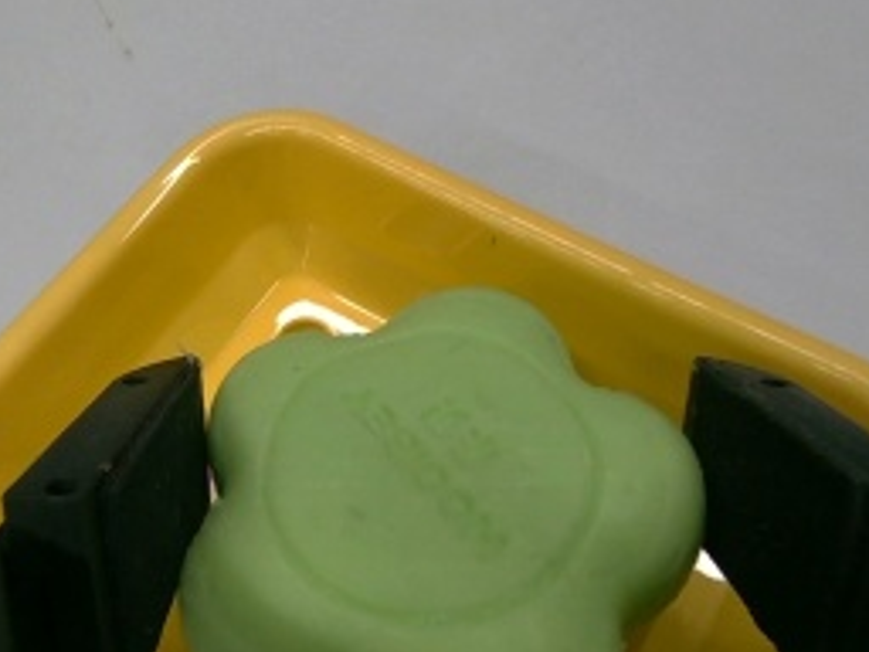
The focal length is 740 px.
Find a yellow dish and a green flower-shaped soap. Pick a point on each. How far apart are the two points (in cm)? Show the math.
Yellow dish: at (83, 371), depth ≈ 12.4 cm
Green flower-shaped soap: at (442, 524), depth ≈ 7.4 cm
Gap in the image plane ≈ 5.8 cm
Depth gap = 12.4 - 7.4 = 5.0 cm
Straight-line distance = √(gap in the image plane² + depth gap²) = √(5.8² + 5.0²) = 7.7 cm
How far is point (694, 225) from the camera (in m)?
0.157
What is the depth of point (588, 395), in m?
0.078
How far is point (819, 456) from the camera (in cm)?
7.1
